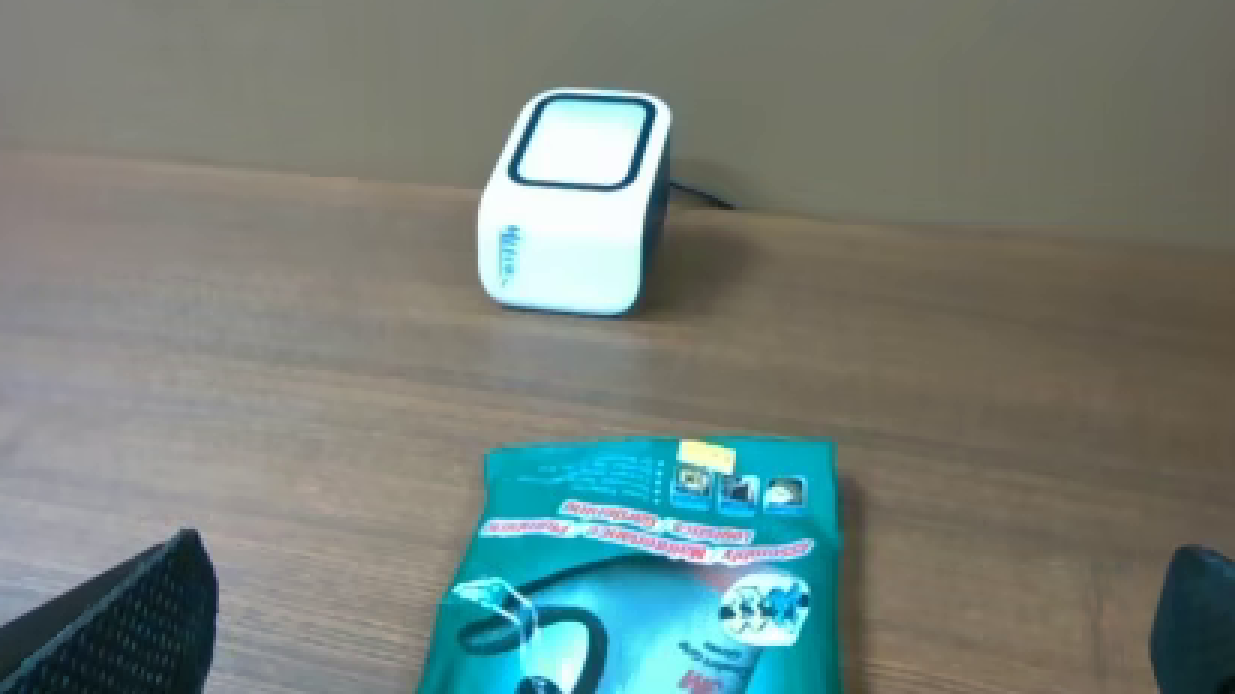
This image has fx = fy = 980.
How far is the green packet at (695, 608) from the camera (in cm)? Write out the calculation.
Physical size ≈ 12.7 cm
Endpoints: (440, 608), (836, 608)
Size in pixels = 836 - 440 = 396 px
Distance from the camera = focal length * physical size / size in pixels = 980 * 12.7 / 396 = 31.4 cm
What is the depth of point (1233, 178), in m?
0.573
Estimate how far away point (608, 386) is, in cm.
46.0
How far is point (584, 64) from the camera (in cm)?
62.7
